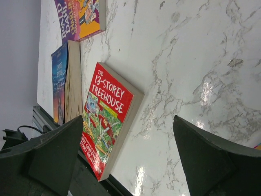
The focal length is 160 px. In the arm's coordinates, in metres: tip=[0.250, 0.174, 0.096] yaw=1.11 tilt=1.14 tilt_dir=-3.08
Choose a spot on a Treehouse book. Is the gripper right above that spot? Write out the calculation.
Treehouse book: at (106, 130)
Spot straight below the gripper: (175, 115)
Gap right in the picture ~ -0.129 m
Gap up in the picture ~ -0.032 m
Picture right, in the arm's axes = (cos(yaw), sin(yaw)) = (cos(1.11), sin(1.11)) = (0.445, 0.896)
Picture up, in the arm's axes = (-sin(yaw), cos(yaw)) = (-0.896, 0.445)
Move = gap right * picture right + gap up * picture up = -0.129 * (0.445, 0.896) + (-0.032) * (-0.896, 0.445) = (-0.029, -0.130) m
Target = tip + move = (0.250, 0.174) + (-0.029, -0.130) = (0.221, 0.044) m
Length of the move = sqrt((-0.029)**2 + (-0.130)**2) = 0.133 m
Lined up (within 0.02 m)? 0.133 >= 0.02, so no
